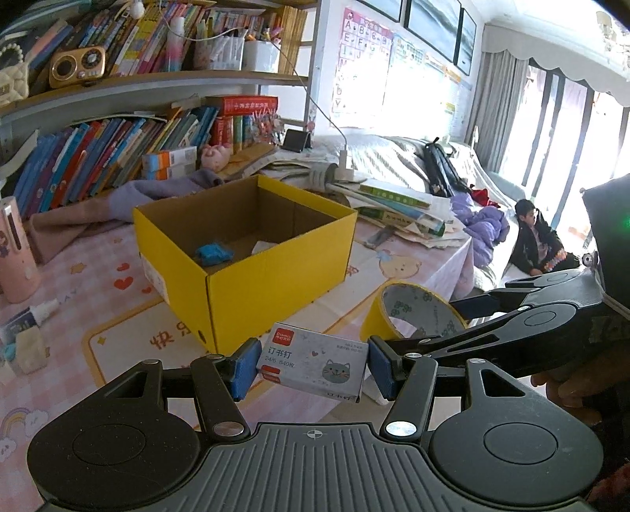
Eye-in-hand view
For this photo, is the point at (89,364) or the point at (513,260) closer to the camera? The point at (89,364).
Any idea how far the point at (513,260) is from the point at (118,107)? 287.2 centimeters.
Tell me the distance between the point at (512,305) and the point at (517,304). 0.6 centimeters.
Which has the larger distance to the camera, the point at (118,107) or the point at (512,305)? The point at (118,107).
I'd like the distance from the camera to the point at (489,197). 225.3 centimeters.
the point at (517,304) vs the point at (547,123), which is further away The point at (547,123).
